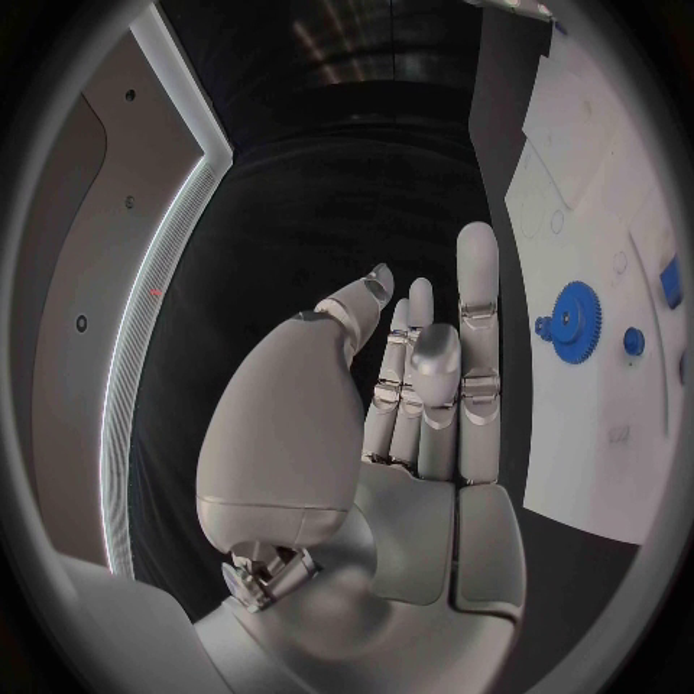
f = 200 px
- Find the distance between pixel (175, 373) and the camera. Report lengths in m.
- Depth: 0.747 metres.
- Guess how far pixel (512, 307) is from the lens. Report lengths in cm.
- Estimated at 25.8 centimetres.
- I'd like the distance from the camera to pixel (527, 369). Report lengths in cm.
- Around 20.1 centimetres.
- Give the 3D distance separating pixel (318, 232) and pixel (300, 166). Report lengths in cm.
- The distance is about 49.7 centimetres.
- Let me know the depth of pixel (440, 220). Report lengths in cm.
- Somewhere near 65.5 centimetres.
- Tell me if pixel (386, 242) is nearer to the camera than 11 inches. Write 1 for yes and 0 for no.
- 0
